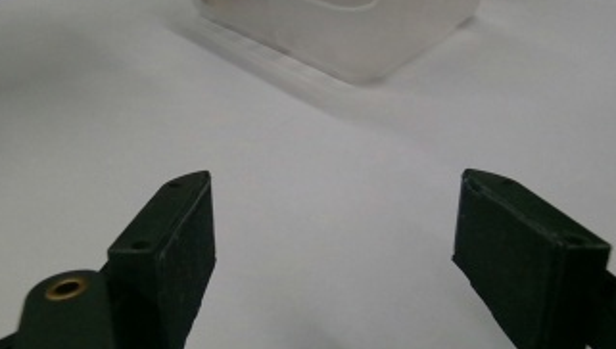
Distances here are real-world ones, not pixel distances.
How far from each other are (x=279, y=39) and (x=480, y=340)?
22.5cm

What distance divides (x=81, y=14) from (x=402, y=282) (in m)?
0.403

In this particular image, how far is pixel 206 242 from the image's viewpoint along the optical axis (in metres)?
0.091

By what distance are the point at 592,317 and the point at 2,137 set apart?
0.317 m

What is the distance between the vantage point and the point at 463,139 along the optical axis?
0.216 m

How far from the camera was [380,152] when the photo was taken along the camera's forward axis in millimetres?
216

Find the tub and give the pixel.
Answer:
(355,4)

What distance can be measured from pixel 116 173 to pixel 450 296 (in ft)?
0.590

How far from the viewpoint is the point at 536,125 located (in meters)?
0.217

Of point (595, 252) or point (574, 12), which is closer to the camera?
point (595, 252)

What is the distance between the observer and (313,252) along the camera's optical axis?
6.98 inches

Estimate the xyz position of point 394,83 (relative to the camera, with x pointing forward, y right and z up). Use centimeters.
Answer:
(25.9, 5.3, 5.7)

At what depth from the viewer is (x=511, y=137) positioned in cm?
21.3

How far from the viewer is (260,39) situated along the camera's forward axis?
31.1cm

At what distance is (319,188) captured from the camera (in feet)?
0.664

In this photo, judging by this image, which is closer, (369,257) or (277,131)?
(369,257)

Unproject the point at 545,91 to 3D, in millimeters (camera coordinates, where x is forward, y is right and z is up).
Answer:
(237, 135, 47)

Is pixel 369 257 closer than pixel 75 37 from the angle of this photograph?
Yes
